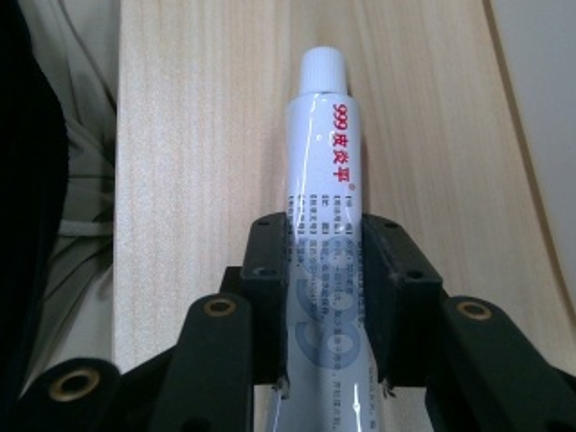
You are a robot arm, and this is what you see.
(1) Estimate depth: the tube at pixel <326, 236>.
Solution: Approximately 0.082 metres.
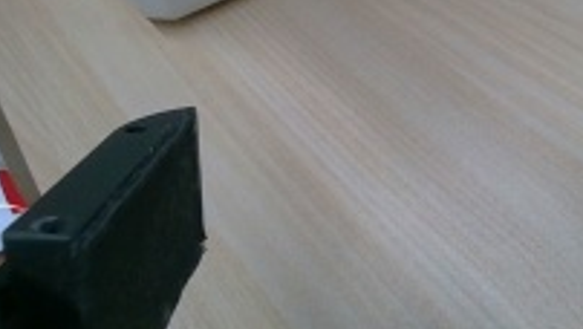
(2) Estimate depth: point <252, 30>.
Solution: Approximately 0.201 metres.
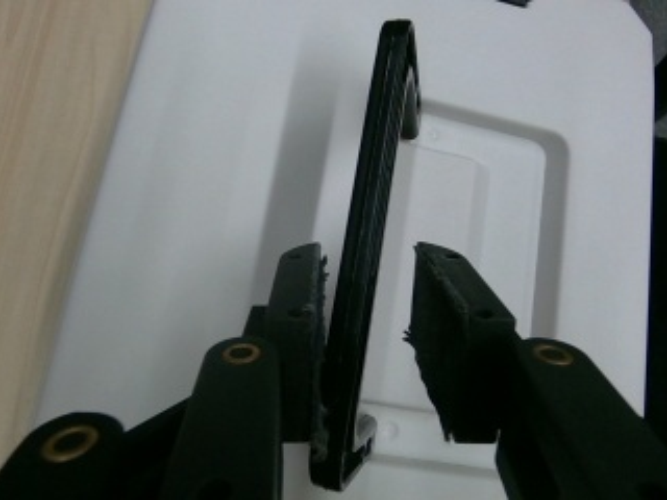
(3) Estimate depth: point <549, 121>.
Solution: Approximately 0.155 metres.
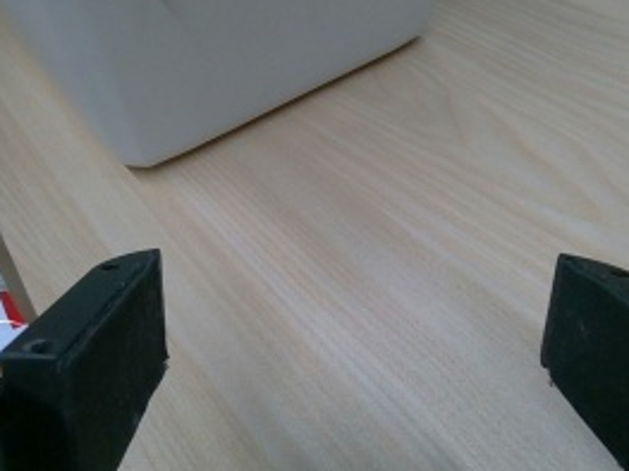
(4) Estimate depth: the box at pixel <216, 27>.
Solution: Approximately 0.174 metres.
